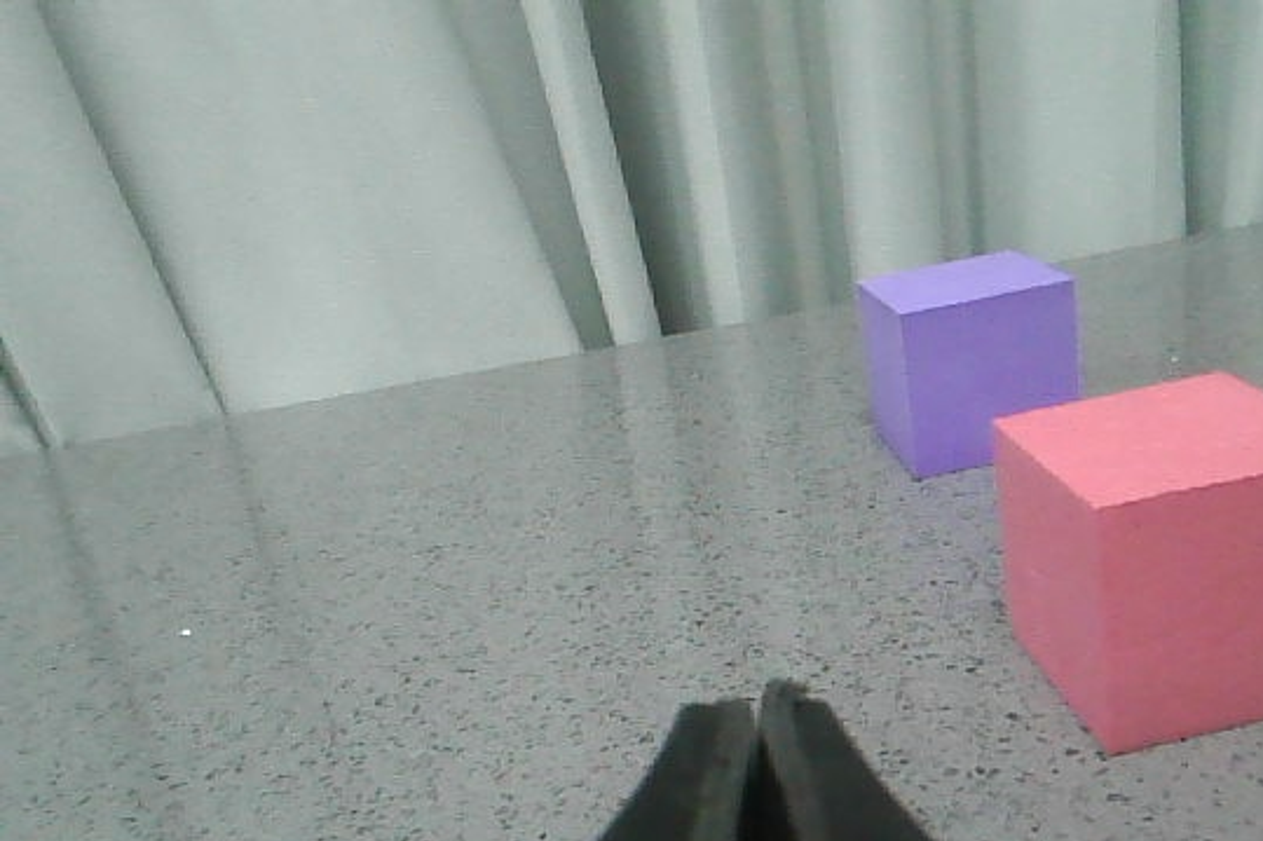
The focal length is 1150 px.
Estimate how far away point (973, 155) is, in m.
0.663
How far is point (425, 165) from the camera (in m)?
0.591
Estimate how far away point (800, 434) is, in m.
0.460
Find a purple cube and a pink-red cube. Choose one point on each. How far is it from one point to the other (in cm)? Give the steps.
Purple cube: pixel (971, 340), depth ≈ 38.1 cm
Pink-red cube: pixel (1189, 521), depth ≈ 22.6 cm
Gap in the image plane ≈ 6.0 cm
Depth gap = 38.1 − 22.6 = 15.5 cm
Straight-line distance = √(gap in the image plane² + depth gap²) = √(6.0² + 15.5²) = 16.6 cm
